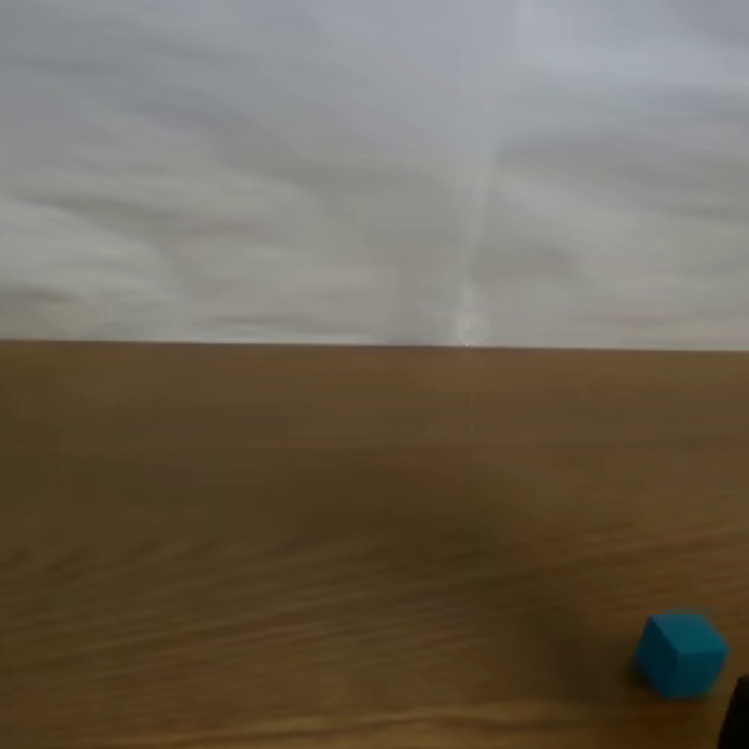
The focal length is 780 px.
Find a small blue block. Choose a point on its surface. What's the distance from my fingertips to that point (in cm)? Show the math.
Where the fingertips would meet: at (340, 721), depth ≈ 9.6 cm
Small blue block: at (682, 649), depth ≈ 34.0 cm
Ahead = object depth − fingertip depth = 34.0 − 9.6 = 24.4 cm
Right of the fingertips ≈ 15.1 cm
Down from the fingertips ≈ 5.9 cm
Distance = √(ahead² + right² + down²) = √(24.4² + 15.1² + 5.9²) = 29.3 cm
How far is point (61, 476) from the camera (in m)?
0.452
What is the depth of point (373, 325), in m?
0.665
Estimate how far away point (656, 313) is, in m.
0.712
